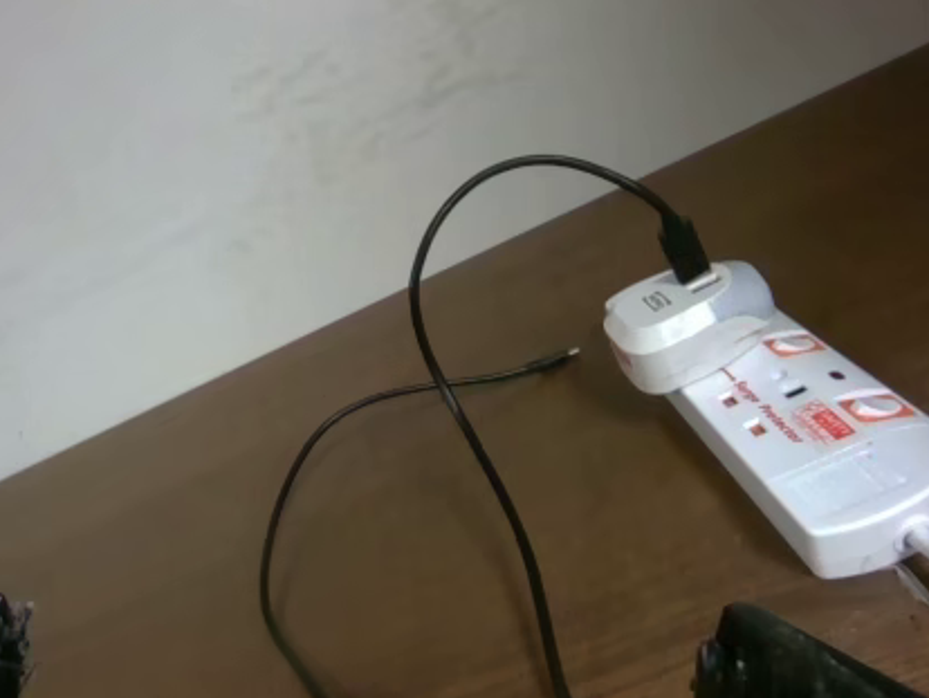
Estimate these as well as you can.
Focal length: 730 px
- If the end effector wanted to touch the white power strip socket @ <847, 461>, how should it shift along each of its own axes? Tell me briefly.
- You'd move 0.172 metres right, 0.068 metres down and 0.152 metres forward.
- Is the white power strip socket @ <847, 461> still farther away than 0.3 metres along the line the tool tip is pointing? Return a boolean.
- False
